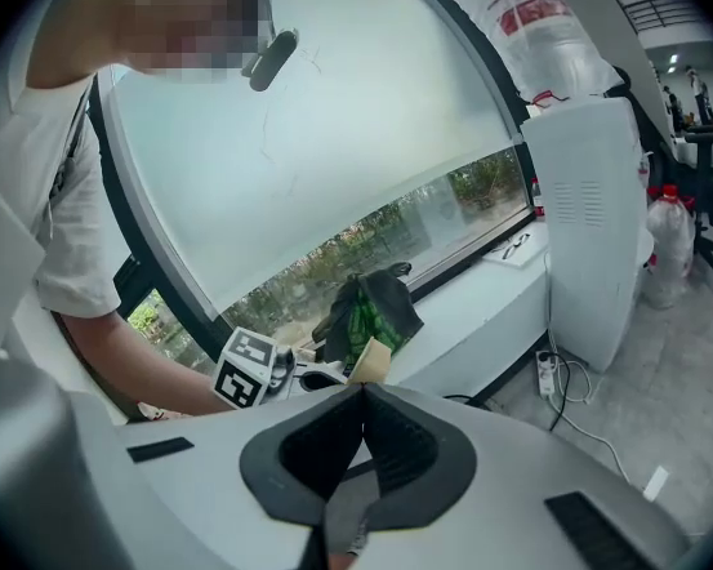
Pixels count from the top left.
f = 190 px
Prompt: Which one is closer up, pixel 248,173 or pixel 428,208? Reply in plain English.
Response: Pixel 248,173.

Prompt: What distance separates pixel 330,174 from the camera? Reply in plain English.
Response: Roughly 637 mm.

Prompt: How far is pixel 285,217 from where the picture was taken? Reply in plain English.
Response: Somewhere near 649 mm.

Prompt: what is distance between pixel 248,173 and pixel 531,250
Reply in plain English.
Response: It comes to 1110 mm.

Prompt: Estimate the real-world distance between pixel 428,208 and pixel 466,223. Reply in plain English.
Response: Roughly 232 mm in a straight line.

